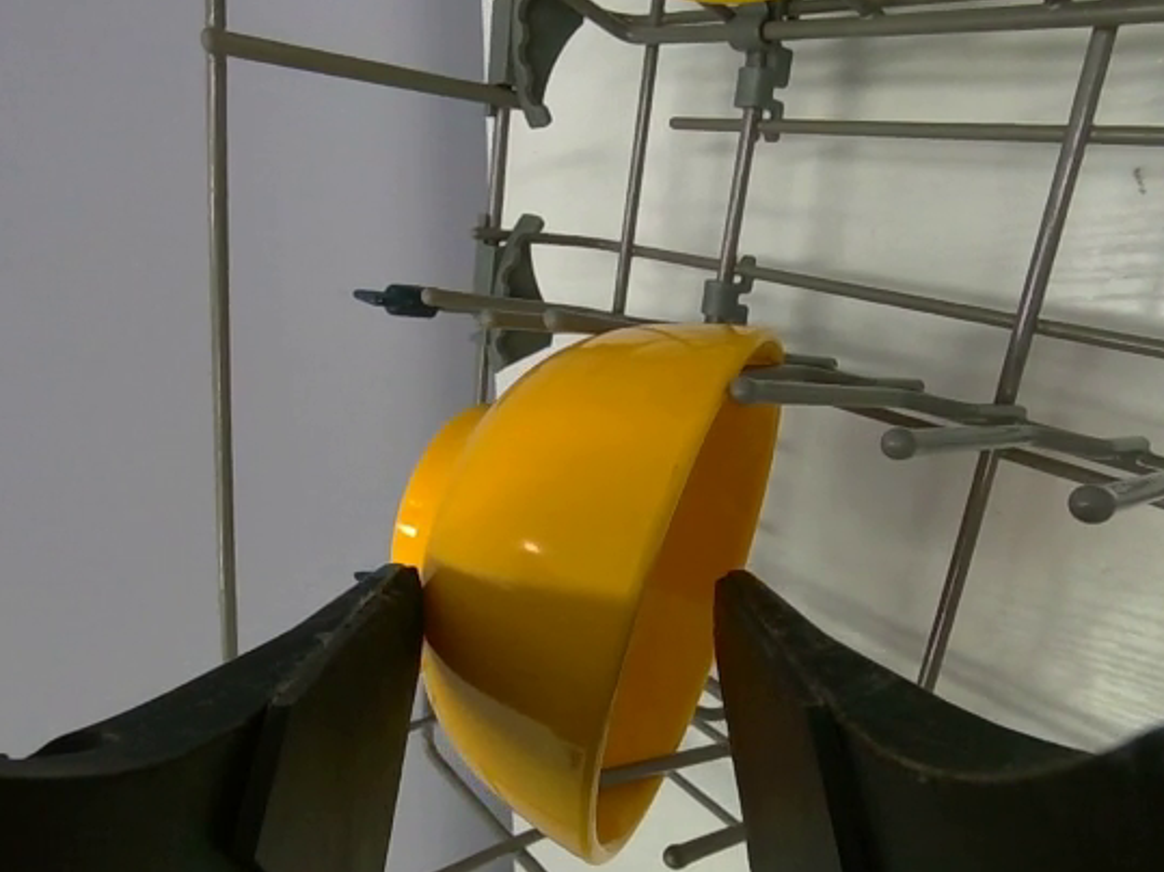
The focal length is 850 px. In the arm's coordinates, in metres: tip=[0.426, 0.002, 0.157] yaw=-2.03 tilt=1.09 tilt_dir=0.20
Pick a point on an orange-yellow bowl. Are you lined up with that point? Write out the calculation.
Orange-yellow bowl: pixel (588, 503)
Where the gripper would land if it went straight down: (573, 580)
Error right in the image ~ 0.017 m
Error up in the image ~ 0.016 m
Image right, in the arm's axes = (cos(yaw), sin(yaw)) = (cos(-2.03), sin(-2.03)) = (-0.443, -0.896)
Image up, in the arm's axes = (-sin(yaw), cos(yaw)) = (0.896, -0.443)
Move = error right * image right + error up * image up = 0.017 * (-0.443, -0.896) + 0.016 * (0.896, -0.443) = (0.007, -0.022) m
Target = tip + move = (0.426, 0.002) + (0.007, -0.022) = (0.433, -0.020) m
Distance to move = sqrt(0.007**2 + (-0.022)**2) = 0.023 m
Lined up (within 0.02 m)? 0.023 >= 0.02, so no
